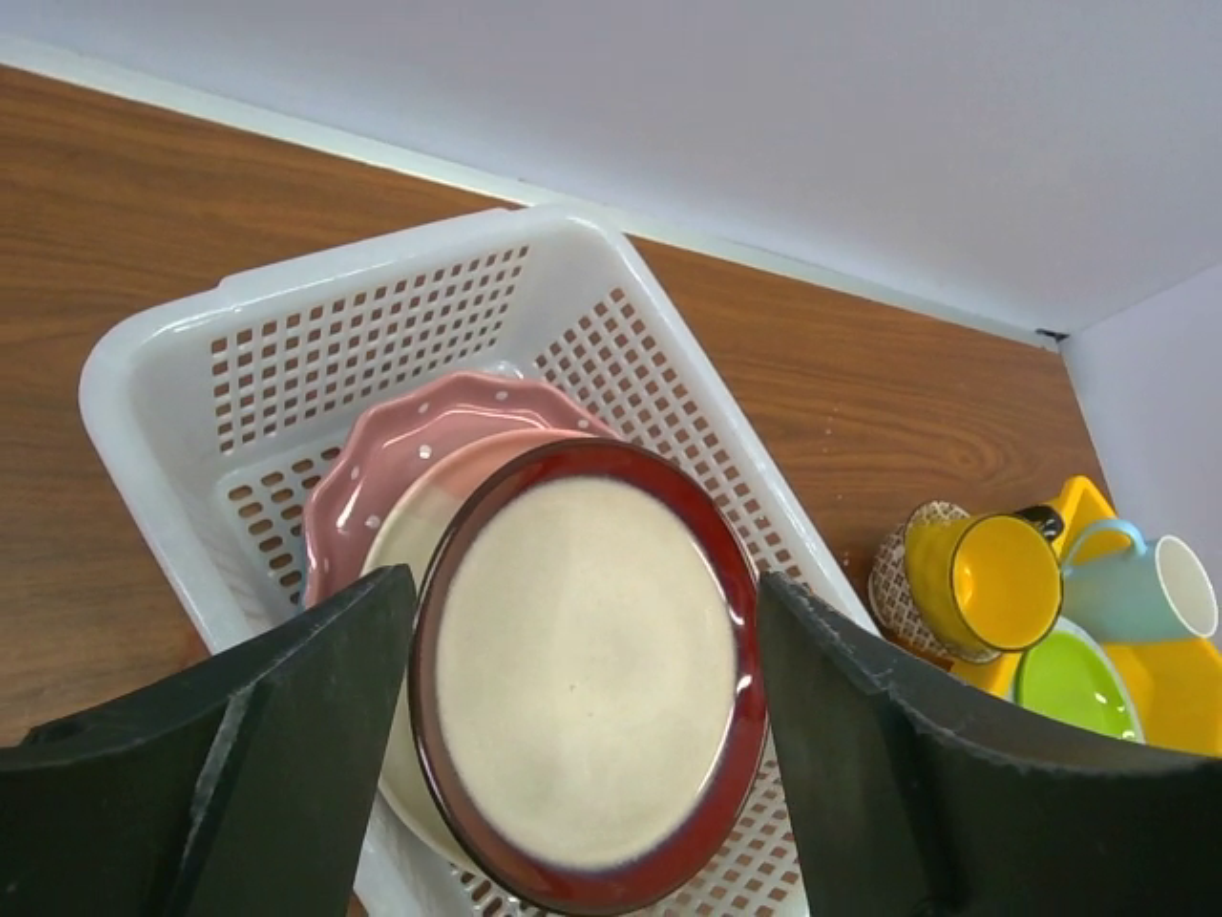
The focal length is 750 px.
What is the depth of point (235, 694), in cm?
8.4
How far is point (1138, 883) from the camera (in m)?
0.047
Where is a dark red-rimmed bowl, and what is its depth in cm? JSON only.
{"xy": [631, 887], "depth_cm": 31.0}
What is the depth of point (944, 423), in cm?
68.7
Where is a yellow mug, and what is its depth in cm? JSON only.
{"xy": [982, 572], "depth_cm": 51.9}
